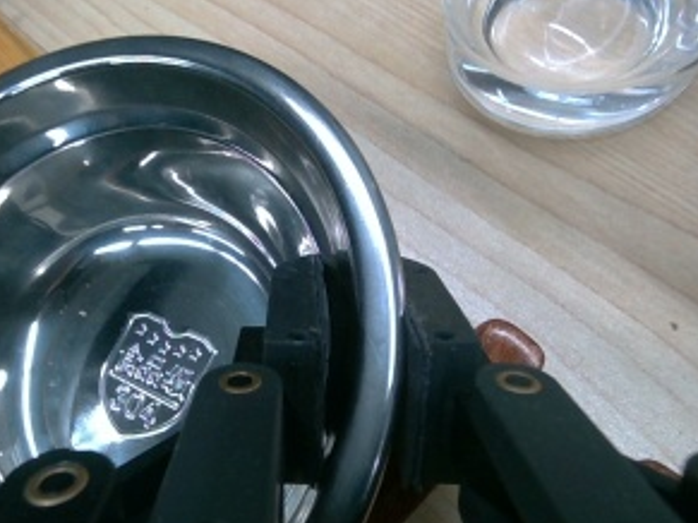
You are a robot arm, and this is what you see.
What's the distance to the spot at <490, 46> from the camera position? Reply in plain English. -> Seen from the camera, the spot at <490, 46> lies at a depth of 13.9cm.
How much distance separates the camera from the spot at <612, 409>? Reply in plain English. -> From the lens, the spot at <612, 409> is about 11.3cm away.
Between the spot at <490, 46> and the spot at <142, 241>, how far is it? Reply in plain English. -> The estimated distance from the spot at <490, 46> to the spot at <142, 241> is 10.3cm.
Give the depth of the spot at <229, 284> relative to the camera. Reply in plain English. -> In this image, the depth of the spot at <229, 284> is roughly 12.2cm.
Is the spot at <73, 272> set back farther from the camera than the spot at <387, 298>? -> yes
